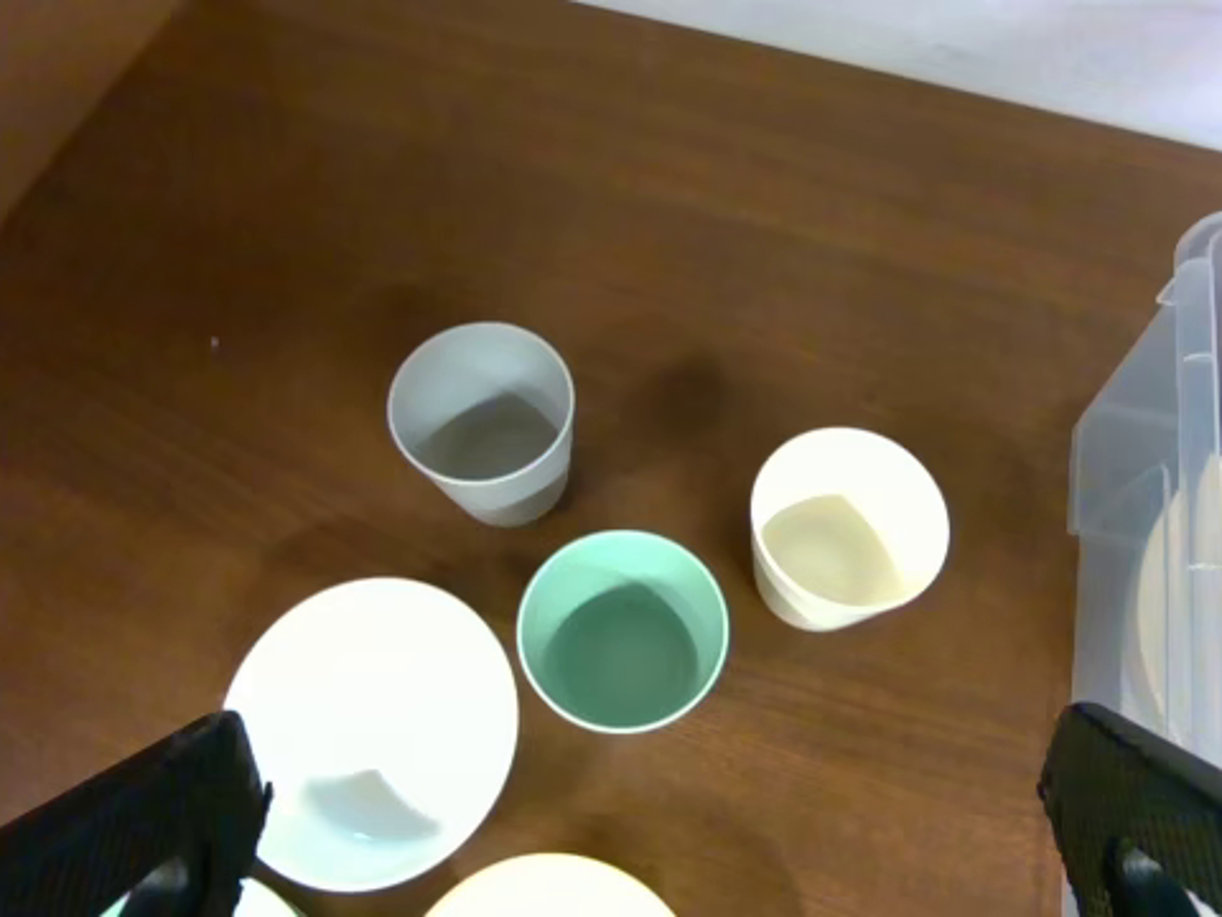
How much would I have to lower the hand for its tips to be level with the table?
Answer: The tips are 29.2 cm up.
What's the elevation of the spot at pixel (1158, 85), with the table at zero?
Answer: It's 3.3 cm up.
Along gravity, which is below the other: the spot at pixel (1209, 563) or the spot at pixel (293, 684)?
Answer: The spot at pixel (293, 684) is lower.
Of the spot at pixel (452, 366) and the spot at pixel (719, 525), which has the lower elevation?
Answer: It's the spot at pixel (719, 525).
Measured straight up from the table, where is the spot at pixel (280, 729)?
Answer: Its height is 2.3 cm.
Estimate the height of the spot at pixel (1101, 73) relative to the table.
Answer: It's 3.2 cm up.
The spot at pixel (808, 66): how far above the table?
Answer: Its height is 0.0 cm.
